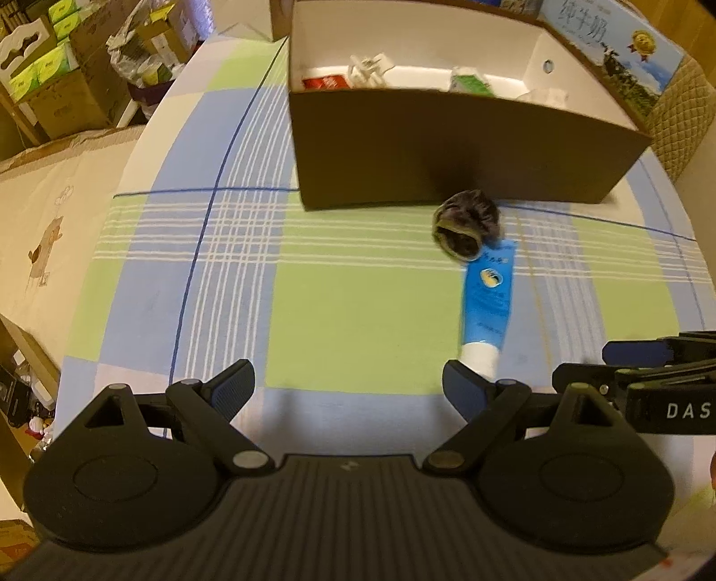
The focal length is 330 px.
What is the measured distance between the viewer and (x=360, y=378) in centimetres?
22.4

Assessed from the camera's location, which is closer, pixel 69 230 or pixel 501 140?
pixel 501 140

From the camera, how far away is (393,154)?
230 millimetres

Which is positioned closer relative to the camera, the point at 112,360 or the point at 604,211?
the point at 112,360

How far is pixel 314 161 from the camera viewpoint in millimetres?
229

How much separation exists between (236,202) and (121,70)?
2.909ft

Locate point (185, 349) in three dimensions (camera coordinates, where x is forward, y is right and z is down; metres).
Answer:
(0.226, -0.123, 0.048)

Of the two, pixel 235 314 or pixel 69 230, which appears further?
pixel 69 230

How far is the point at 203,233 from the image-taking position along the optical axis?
10.65 inches

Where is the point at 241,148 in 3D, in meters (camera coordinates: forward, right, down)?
(0.312, -0.111, -0.140)

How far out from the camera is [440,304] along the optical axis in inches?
9.88

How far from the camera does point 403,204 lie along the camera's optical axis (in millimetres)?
291

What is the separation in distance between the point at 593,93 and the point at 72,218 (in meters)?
1.025

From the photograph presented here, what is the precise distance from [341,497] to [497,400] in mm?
56

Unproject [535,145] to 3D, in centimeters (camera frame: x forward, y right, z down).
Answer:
(22.3, 15.0, -11.2)

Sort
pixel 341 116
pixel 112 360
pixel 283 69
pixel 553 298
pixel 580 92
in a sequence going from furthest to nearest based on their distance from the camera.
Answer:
pixel 283 69 > pixel 580 92 > pixel 553 298 > pixel 112 360 > pixel 341 116

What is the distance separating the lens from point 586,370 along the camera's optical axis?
0.478ft

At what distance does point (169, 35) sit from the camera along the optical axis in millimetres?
651

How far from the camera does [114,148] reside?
69.4 centimetres

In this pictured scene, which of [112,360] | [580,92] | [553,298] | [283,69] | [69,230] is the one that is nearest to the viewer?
[112,360]

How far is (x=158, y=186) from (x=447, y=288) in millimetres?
293

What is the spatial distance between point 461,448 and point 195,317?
0.737ft

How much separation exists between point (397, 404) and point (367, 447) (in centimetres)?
3.6
